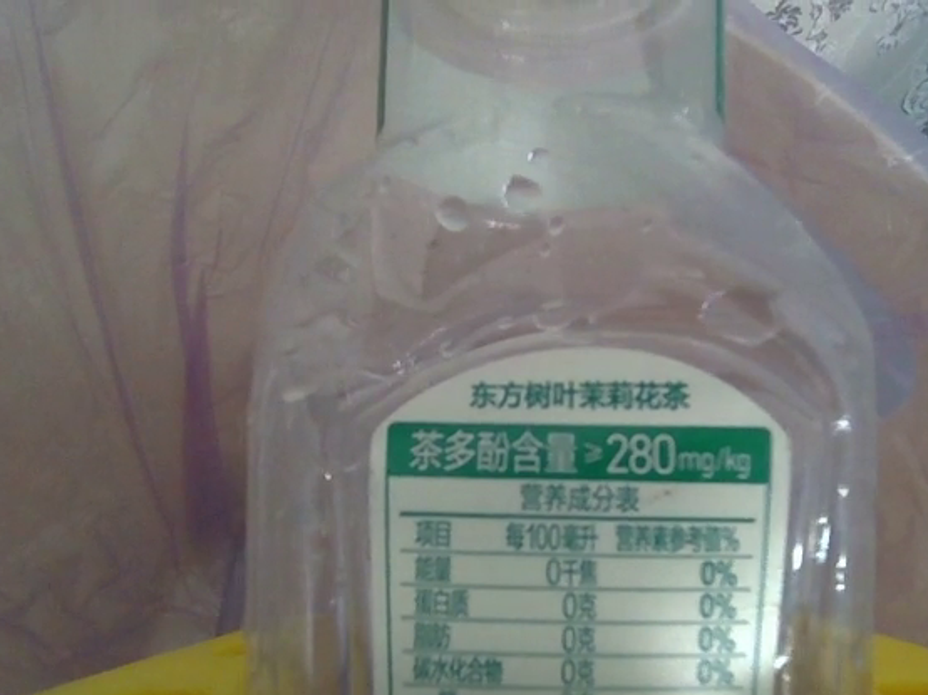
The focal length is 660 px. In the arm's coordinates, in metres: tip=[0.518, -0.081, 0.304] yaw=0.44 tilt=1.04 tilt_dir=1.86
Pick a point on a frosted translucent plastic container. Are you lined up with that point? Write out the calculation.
Frosted translucent plastic container: pixel (563, 419)
Going straight down, the gripper lands at: (538, 650)
Gap right in the image: about -0.009 m (as if seen from straight overhead; perspective puts the point's pixel right of the landing spot)
Gap up in the image: about 0.010 m
Image right, in the arm's axes = (cos(yaw), sin(yaw)) = (cos(0.44), sin(0.44)) = (0.905, 0.426)
Image up, in the arm's axes = (-sin(yaw), cos(yaw)) = (-0.426, 0.905)
Move = gap right * image right + gap up * image up = -0.009 * (0.905, 0.426) + 0.010 * (-0.426, 0.905) = (-0.012, 0.005) m
Goal = tip + move = (0.518, -0.081) + (-0.012, 0.005) = (0.506, -0.076) m
Length of the move = sqrt((-0.012)^2 + 0.005^2) = 0.013 m
Lined up (within 0.02 m)? 0.013 < 0.02, so yes
